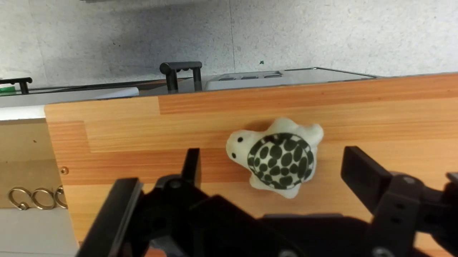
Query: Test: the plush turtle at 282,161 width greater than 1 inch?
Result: Yep.
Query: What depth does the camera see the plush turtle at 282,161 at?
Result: 7.1 inches, roughly.
